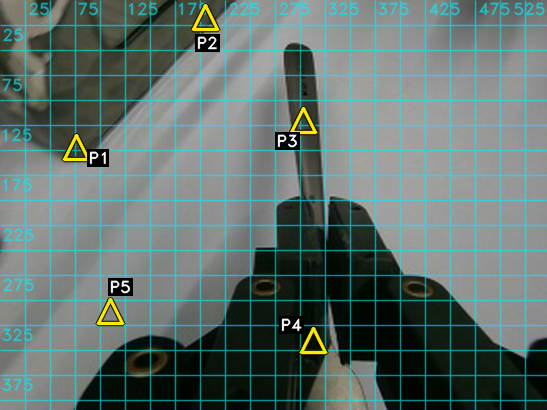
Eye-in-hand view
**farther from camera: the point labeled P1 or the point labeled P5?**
the point labeled P1

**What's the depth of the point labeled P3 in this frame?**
about 12.1 centimeters

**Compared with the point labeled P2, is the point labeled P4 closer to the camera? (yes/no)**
yes

